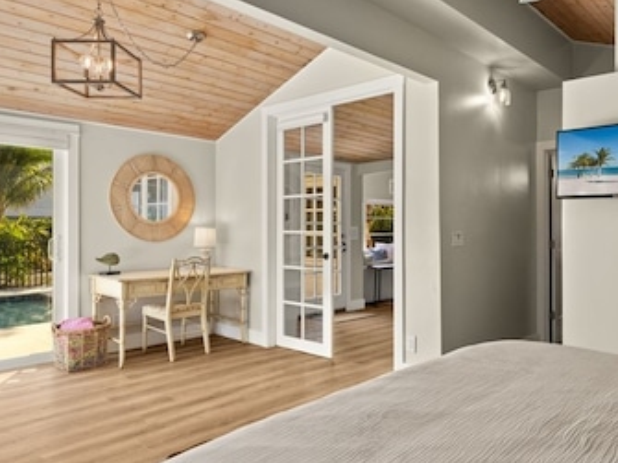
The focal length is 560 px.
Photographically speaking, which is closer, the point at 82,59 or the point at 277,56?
the point at 82,59

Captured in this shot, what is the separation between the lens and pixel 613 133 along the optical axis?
315cm

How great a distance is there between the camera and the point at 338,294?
7.32 m

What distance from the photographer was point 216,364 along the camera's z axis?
4.83 meters

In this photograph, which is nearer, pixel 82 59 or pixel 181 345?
pixel 82 59

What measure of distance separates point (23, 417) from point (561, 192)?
362cm

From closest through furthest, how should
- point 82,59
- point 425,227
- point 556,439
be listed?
point 556,439, point 82,59, point 425,227

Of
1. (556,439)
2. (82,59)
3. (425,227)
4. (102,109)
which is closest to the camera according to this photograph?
(556,439)

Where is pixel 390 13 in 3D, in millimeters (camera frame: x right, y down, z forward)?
(537, -1402, 3555)

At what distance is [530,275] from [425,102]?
79.4 inches

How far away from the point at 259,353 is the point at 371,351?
40.9 inches

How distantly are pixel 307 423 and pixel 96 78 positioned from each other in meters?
2.59

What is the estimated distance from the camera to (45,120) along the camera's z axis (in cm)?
501

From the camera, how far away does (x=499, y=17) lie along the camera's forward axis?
371 cm

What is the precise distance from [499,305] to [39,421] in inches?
133

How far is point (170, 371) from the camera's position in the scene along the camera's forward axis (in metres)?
4.63

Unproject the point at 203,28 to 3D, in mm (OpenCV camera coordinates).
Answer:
(-733, -1469, 4182)

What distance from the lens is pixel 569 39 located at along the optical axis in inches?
186

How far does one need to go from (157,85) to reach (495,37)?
275 cm

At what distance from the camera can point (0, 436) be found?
333cm

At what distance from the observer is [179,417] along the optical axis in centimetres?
351

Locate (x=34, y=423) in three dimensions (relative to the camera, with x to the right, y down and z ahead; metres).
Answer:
(-1.59, 1.14, 3.53)

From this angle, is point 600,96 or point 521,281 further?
point 521,281
